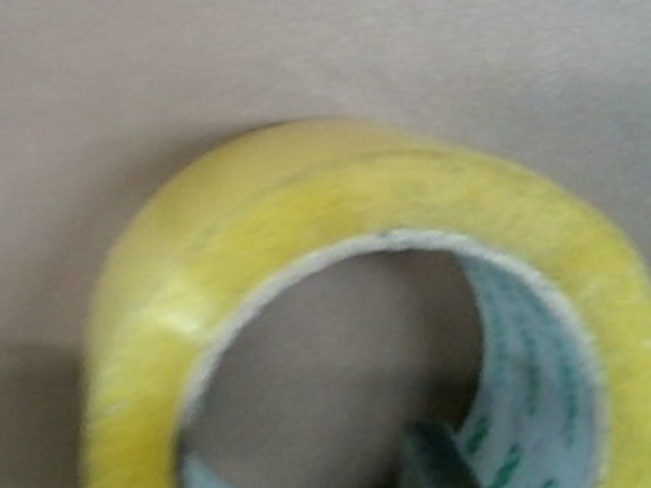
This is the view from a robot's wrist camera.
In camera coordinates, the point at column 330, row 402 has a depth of 21 centimeters.
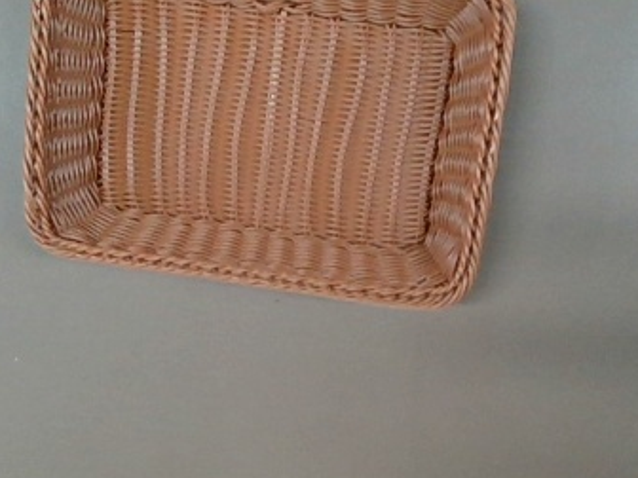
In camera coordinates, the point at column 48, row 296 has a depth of 63 centimeters.
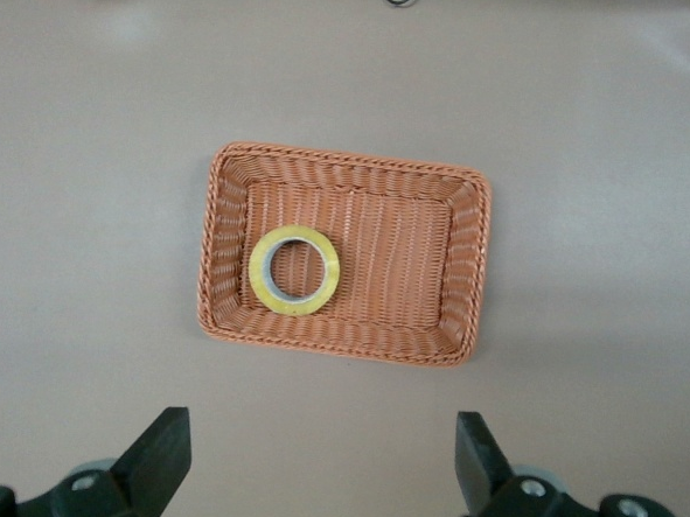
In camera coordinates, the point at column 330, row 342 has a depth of 57 centimeters.
